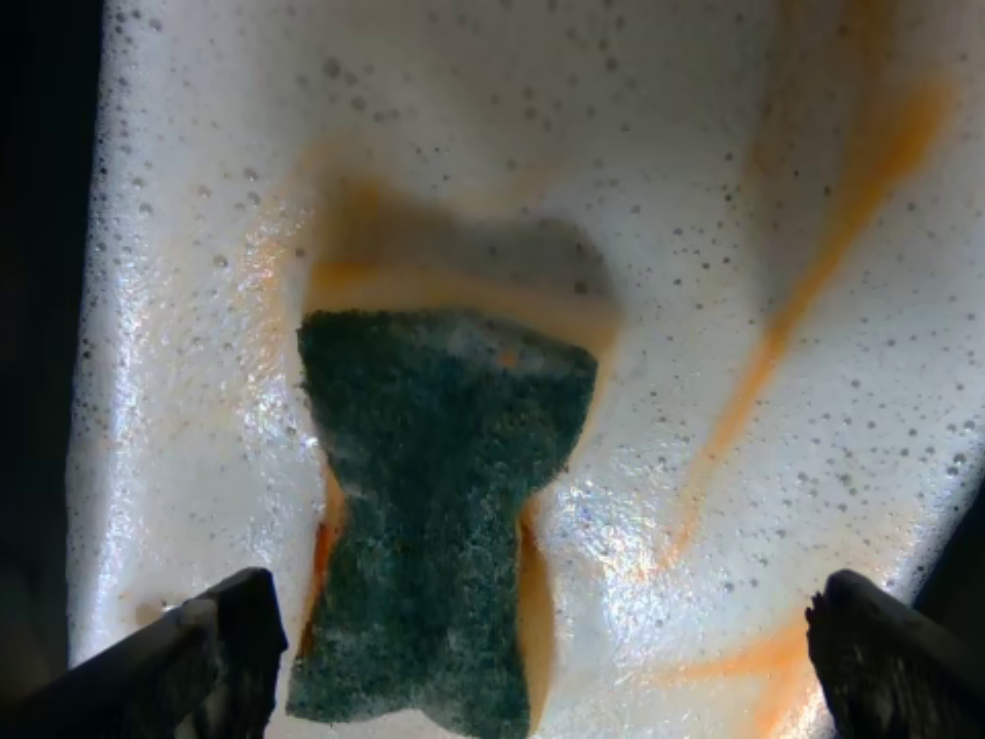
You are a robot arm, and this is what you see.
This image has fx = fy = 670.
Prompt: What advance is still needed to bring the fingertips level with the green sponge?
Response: Around 2.6 cm

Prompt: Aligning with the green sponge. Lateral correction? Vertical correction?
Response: Left 1.5 cm, up 2.1 cm

